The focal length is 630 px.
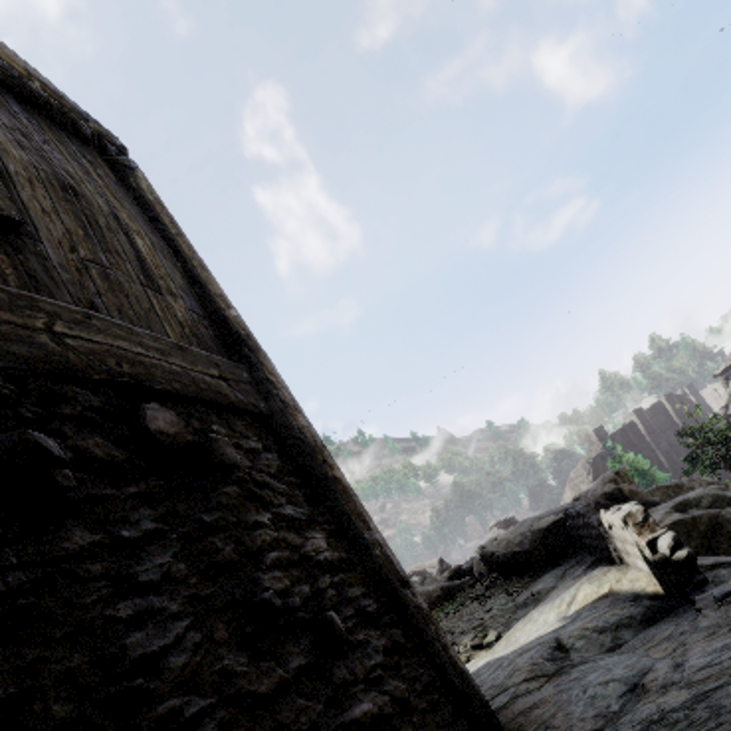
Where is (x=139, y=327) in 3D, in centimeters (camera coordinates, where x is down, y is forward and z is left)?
(-19, 355, 123)

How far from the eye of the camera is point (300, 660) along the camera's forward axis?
2742 mm

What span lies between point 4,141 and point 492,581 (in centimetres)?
1212

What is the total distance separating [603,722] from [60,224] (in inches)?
154

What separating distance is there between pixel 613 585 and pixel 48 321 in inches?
238

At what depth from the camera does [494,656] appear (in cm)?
636

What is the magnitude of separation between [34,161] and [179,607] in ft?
8.69

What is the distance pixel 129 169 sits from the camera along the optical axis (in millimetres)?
5023

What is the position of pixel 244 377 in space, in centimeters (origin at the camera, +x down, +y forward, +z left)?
(9, 432, 81)

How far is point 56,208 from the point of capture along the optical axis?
353 cm

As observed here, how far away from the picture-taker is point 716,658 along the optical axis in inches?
127

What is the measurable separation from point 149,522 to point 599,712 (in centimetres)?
266

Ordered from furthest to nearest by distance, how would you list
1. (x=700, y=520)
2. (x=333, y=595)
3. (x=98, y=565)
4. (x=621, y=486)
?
(x=621, y=486)
(x=700, y=520)
(x=333, y=595)
(x=98, y=565)

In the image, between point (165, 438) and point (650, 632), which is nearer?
point (165, 438)

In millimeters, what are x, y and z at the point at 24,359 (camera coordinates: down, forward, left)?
(-15, 2471, 1286)

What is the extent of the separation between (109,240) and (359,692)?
2875mm

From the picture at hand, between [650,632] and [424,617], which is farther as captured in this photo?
[650,632]

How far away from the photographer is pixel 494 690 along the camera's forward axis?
4.87m

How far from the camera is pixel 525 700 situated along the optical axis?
4176 mm

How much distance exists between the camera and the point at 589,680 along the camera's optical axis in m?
3.88

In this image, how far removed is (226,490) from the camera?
3.20 m

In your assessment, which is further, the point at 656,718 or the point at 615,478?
the point at 615,478

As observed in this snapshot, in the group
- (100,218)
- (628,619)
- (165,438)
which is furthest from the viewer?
(628,619)
